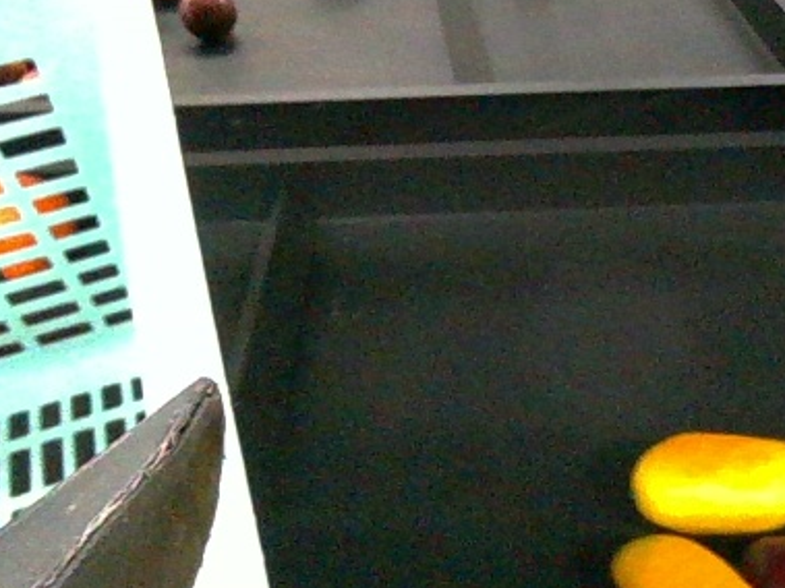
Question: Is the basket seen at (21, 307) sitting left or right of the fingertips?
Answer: left

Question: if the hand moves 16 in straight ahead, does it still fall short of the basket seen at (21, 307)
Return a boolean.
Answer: false

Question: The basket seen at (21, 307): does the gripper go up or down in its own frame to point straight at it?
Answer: down

